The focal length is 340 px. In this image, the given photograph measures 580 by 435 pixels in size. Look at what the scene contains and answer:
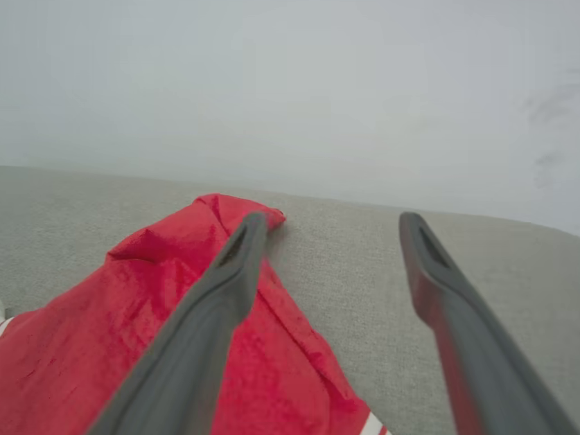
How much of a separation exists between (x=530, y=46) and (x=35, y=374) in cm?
66.2

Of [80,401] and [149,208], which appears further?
[149,208]

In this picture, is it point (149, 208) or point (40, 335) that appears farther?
point (149, 208)

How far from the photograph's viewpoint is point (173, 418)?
0.200ft

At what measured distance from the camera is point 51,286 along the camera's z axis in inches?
13.21

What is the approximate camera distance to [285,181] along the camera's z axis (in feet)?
2.261

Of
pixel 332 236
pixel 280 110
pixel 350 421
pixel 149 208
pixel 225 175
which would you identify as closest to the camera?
pixel 350 421

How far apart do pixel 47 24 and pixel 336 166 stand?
0.616 metres

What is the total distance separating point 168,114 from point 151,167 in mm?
138

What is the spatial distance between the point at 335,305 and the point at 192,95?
52.0 centimetres

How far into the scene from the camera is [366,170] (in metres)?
0.625

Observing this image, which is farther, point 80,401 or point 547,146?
point 547,146

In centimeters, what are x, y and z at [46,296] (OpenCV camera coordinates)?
(-21.8, 7.0, 32.6)

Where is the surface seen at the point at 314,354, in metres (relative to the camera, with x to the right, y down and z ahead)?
(0.017, 0.096, 0.241)

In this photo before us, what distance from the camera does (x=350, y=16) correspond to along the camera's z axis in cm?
50.0

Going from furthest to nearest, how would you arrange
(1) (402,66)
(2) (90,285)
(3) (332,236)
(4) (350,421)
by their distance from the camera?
(1) (402,66) > (3) (332,236) > (2) (90,285) > (4) (350,421)

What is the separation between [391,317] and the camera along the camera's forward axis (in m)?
0.281

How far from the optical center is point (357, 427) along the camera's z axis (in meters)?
0.203

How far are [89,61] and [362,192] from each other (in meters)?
0.589

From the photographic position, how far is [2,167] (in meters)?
0.628

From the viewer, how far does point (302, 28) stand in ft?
1.739

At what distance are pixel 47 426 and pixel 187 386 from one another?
0.679ft

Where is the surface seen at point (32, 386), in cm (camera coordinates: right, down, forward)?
(-15.9, 10.5, 22.4)
